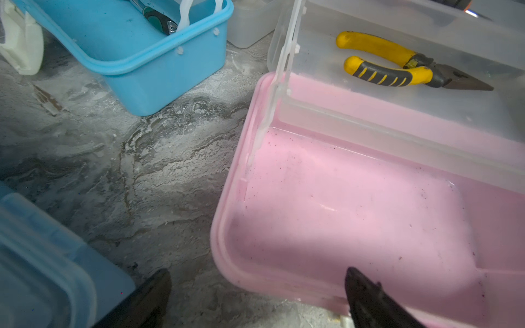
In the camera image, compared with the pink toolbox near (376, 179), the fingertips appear lower.
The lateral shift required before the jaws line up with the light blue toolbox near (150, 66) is 0.101 m to the left.
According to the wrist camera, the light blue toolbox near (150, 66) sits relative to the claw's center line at 0.080 m up.
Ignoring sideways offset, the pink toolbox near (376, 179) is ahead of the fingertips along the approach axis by 0.102 m.
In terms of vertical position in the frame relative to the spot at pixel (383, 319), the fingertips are further up.
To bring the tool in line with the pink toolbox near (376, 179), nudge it right.
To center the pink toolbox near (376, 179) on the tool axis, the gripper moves 0.126 m to the right and 0.022 m down.
